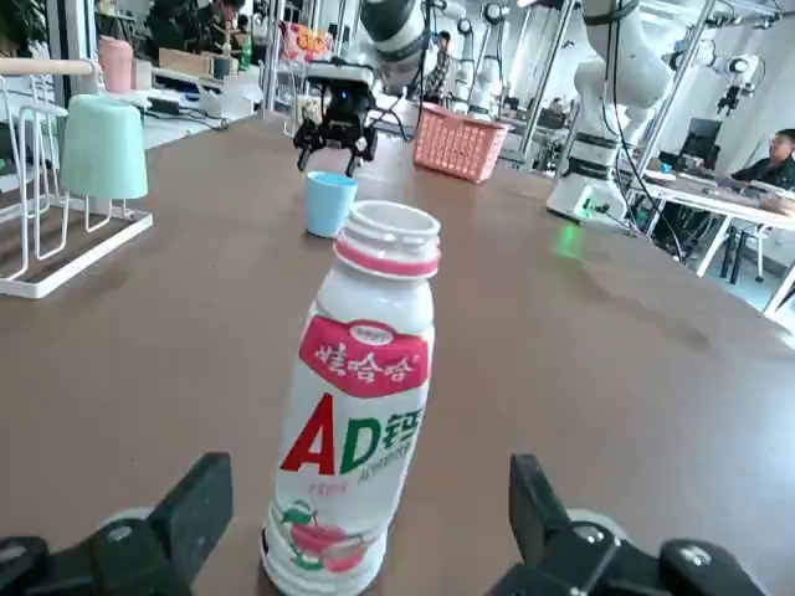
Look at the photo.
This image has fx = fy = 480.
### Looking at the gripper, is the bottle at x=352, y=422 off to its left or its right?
left

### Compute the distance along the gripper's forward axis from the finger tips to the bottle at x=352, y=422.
~3.3 cm

